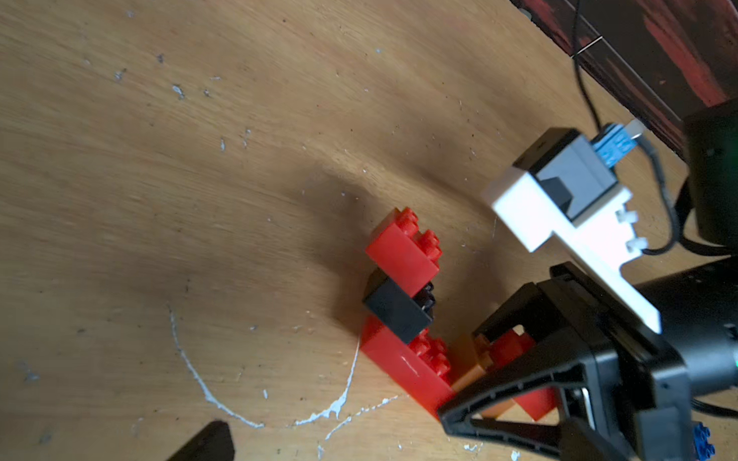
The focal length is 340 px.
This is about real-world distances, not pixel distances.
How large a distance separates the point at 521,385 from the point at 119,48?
25.5 cm

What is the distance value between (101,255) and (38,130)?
2.25 inches

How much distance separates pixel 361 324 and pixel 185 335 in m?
0.09

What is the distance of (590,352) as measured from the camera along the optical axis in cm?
14.4

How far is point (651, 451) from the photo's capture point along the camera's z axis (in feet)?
0.43

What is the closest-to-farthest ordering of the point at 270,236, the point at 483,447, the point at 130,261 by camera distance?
1. the point at 130,261
2. the point at 270,236
3. the point at 483,447

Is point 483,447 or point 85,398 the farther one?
point 483,447

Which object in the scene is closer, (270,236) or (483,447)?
(270,236)

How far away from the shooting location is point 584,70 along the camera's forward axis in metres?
0.48

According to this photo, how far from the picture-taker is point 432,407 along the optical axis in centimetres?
17.5

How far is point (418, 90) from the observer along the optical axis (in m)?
0.29

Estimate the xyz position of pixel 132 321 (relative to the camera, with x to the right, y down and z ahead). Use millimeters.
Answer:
(-104, 38, 154)

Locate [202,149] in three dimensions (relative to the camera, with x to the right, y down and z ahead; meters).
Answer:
(-0.090, -0.040, 0.190)

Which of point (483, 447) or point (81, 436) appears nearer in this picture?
point (81, 436)

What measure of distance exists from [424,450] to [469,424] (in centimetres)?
5.2

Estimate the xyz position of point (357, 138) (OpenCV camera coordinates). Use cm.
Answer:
(-0.7, -6.1, 24.5)

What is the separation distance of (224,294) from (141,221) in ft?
0.16

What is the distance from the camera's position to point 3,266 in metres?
0.14

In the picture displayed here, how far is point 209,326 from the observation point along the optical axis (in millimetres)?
167

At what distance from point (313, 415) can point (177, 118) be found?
165 millimetres

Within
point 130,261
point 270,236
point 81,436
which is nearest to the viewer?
point 81,436

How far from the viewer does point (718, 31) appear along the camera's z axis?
40.4 centimetres

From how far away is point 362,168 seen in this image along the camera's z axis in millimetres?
240
